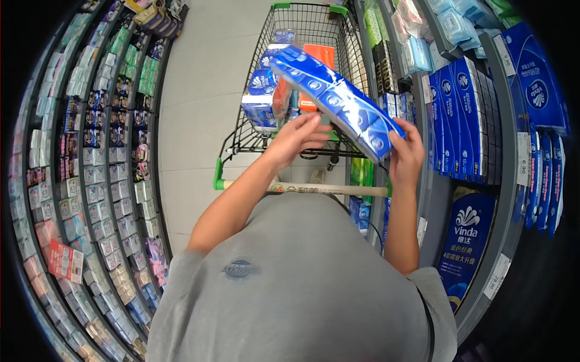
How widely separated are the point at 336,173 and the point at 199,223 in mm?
1237

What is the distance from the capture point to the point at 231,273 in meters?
0.206

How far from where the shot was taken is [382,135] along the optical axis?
0.299m

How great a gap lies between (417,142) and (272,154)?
0.878 feet

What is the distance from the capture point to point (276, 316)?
0.518 feet

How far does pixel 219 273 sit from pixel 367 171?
1.020 m

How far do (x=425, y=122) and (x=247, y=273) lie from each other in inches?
25.91

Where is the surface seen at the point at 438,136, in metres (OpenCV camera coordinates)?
(0.449, -0.173, 0.429)

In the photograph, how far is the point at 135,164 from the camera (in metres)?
1.124

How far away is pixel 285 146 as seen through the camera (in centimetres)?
32.7

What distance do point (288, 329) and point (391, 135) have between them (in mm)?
322

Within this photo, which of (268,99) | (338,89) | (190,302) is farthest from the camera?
(268,99)

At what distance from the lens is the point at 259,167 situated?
13.19 inches

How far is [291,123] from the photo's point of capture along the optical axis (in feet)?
1.159

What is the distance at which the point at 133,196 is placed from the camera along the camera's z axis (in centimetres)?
107.4

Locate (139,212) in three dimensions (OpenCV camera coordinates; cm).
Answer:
(-128.3, 16.9, 116.5)

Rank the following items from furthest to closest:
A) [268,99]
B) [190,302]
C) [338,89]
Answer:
[268,99] > [338,89] > [190,302]

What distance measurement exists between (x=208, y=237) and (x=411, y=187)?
0.386 meters

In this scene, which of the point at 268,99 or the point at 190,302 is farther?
the point at 268,99

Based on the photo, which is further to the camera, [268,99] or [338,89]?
[268,99]

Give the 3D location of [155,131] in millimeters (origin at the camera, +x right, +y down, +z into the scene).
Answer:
(-1249, -555, 1299)

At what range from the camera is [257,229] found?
12.51 inches
